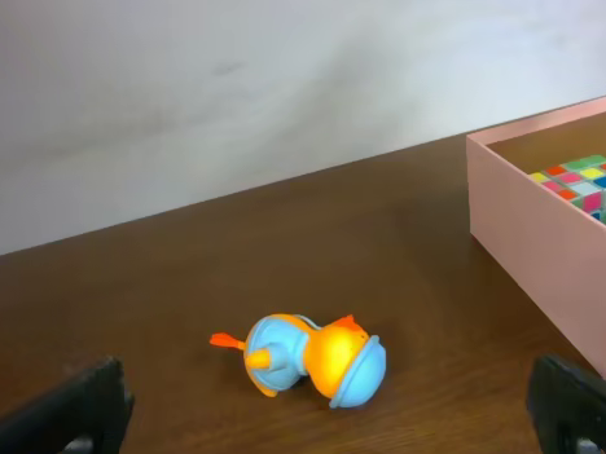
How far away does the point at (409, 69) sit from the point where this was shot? 0.572 metres
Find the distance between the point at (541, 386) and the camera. 0.087 metres
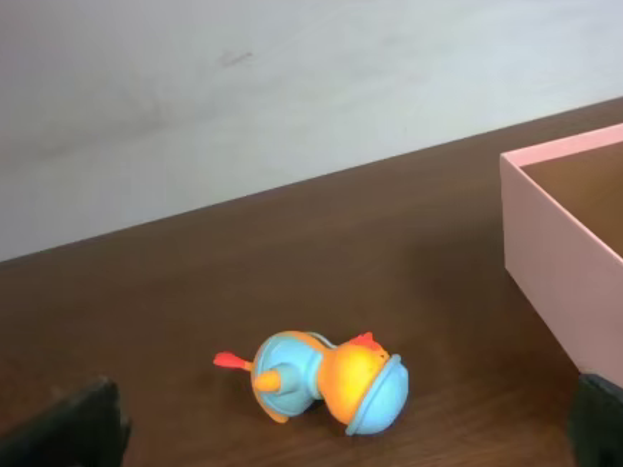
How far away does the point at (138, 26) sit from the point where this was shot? 0.540 metres
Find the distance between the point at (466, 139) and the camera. 0.608 metres
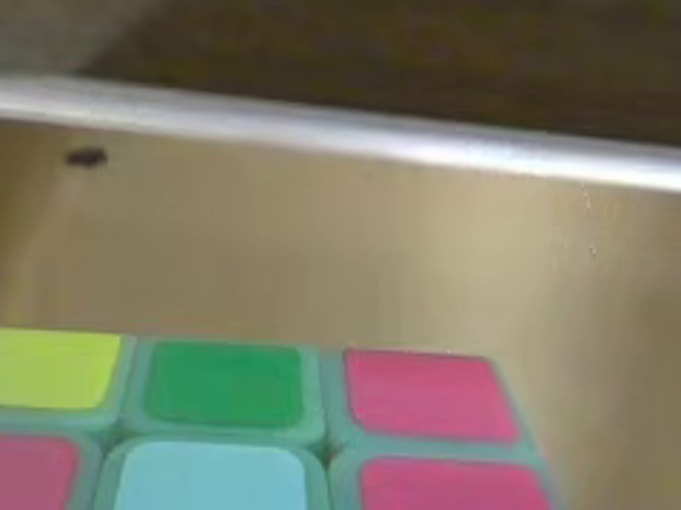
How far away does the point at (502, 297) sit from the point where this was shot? 0.203 metres
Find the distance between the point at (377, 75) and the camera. 0.197 metres
